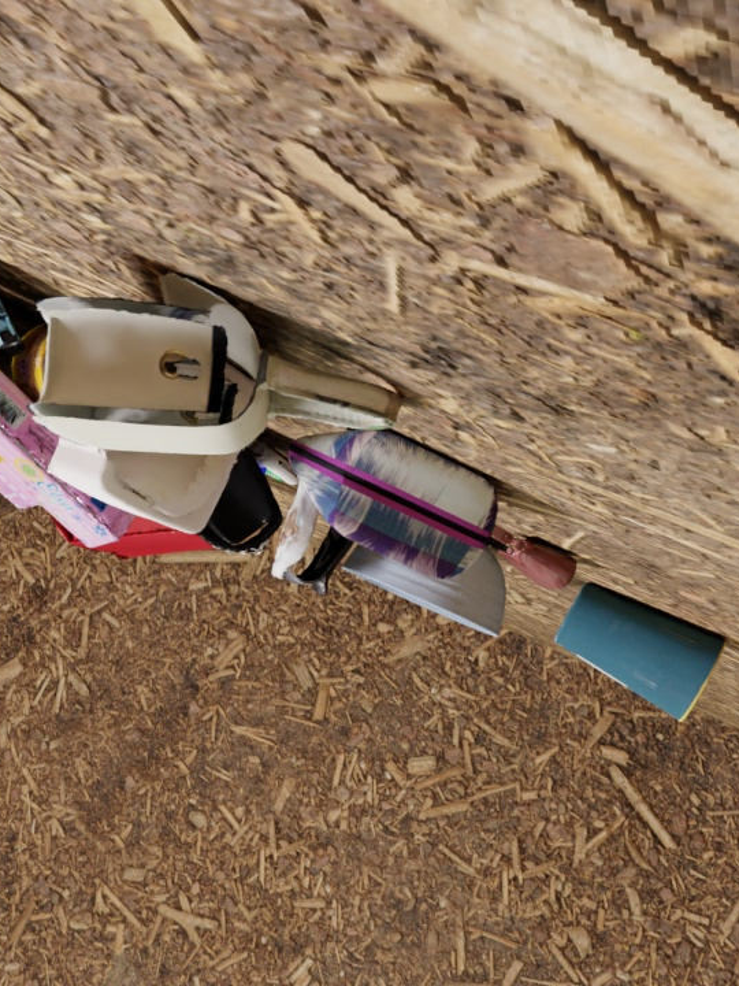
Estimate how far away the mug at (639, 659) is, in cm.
106.1
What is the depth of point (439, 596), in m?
1.085
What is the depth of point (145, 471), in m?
0.689
